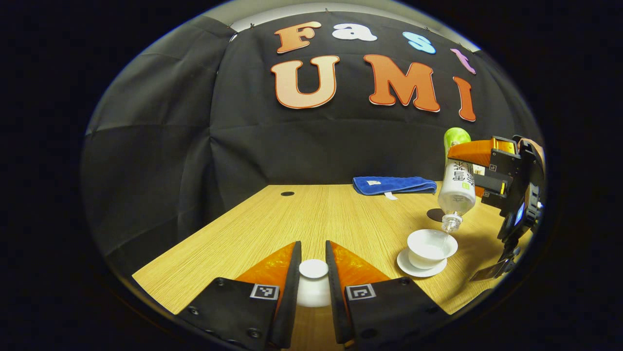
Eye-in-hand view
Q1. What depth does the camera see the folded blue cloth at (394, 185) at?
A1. It's about 58.2 cm away.

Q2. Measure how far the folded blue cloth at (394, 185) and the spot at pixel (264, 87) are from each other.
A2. The distance is about 75.2 cm.

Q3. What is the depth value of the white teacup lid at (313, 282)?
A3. 8.7 cm from the camera.

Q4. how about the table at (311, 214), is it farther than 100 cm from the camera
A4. no

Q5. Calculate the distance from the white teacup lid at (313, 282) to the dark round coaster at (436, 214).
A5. Looks like 43.7 cm.

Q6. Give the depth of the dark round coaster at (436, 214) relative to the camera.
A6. Roughly 33.3 cm.

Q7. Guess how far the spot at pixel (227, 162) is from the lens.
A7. Looks like 66.5 cm.

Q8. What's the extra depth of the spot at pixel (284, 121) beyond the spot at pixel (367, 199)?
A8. About 9.6 cm.

